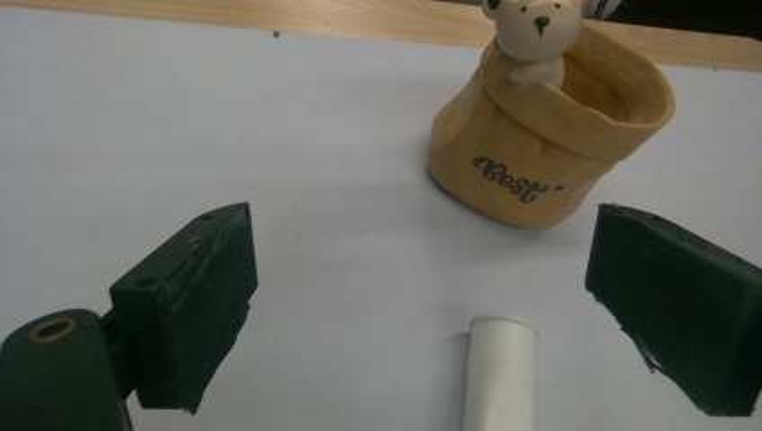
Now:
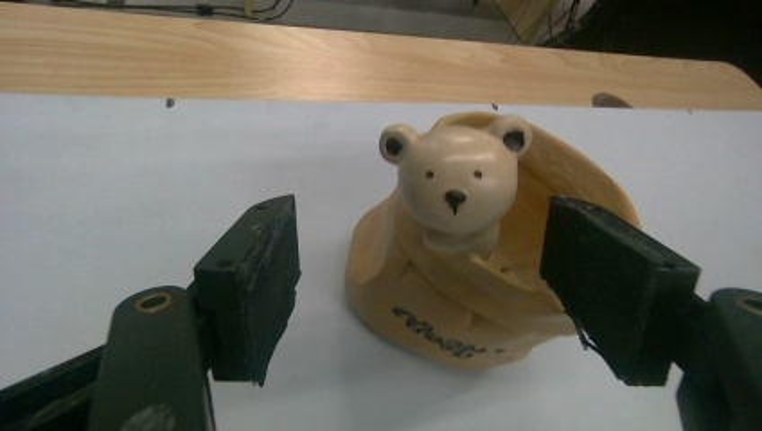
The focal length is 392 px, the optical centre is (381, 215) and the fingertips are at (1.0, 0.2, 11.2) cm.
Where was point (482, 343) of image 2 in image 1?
[546, 180]
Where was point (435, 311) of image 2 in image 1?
[511, 150]
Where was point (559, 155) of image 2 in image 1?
[605, 45]
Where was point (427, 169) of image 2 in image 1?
[522, 6]
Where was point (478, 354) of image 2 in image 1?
[541, 194]
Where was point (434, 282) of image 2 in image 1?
[514, 117]
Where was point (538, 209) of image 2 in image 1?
[582, 95]
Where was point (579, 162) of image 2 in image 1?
[623, 51]
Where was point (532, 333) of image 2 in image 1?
[590, 157]
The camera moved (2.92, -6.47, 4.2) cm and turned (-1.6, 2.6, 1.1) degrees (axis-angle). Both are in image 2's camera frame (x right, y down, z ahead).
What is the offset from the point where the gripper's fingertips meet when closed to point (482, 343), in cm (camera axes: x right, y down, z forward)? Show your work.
In image 1: (546, 180)
Lens distortion: small
Corrected for the turn = (546, 180) rotated by (1.6, -2.6, -1.1) degrees = (525, 167)
Shift in y = 167 - 343 = -176 px
Pixels from centre = 167 - 215 = -48 px
Depth = (focal length * move down - pixels from centre * move ahead) / shift = (392 * (-6.47) - (-48) * 4.2) / (-176) = (-2536.24 - (-201.6)) / (-176) = -2334.64 / (-176) = 13.3 cm
Right of the camera = (x - centre x) * depth / focal length = (482 - 381) * 13.3 / 392 = 3.4 cm
Down from the camera = (y - centre y) * depth / focal length = (343 - 215) * 13.3 / 392 = 4.3 cm
From the fingertips = (right, down, depth) - fingertips = (3.4, 4.3, 13.3) - (1.0, 0.2, 11.2) = (2.4, 4.1, 2.1) cm
Between the fingers? no
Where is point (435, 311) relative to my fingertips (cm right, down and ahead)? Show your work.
In image 1: (511, 150)
Lens distortion: small
Corrected for the turn = (511, 150) rotated by (1.6, -2.6, -1.1) degrees = (491, 137)
Shift in y = 137 - 311 = -174 px
Pixels from centre = 137 - 215 = -78 px
Depth = (focal length * move down - pixels from centre * move ahead) / shift = (392 * (-6.47) - (-78) * 4.2) / (-174) = (-2536.24 - (-327.6)) / (-174) = -2208.64 / (-174) = 12.7 cm
Right of the camera = (x - centre x) * depth / focal length = (435 - 381) * 12.7 / 392 = 1.7 cm
Down from the camera = (y - centre y) * depth / focal length = (311 - 215) * 12.7 / 392 = 3.1 cm
From the fingertips = (right, down, depth) - fingertips = (1.7, 3.1, 12.7) - (1.0, 0.2, 11.2) = (0.7, 2.9, 1.5) cm
Between the fingers? no
